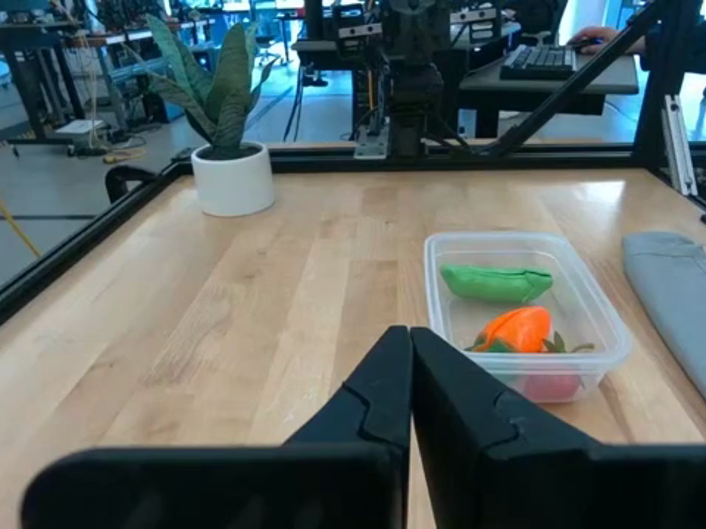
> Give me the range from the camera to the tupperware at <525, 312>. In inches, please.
13.5 inches
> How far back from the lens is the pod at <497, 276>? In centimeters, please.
40.0 centimeters
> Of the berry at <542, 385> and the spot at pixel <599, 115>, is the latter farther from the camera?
yes
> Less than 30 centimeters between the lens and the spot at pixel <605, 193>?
no
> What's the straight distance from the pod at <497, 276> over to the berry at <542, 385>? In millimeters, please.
125 millimeters
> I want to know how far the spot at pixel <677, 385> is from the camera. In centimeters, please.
31.2 centimeters
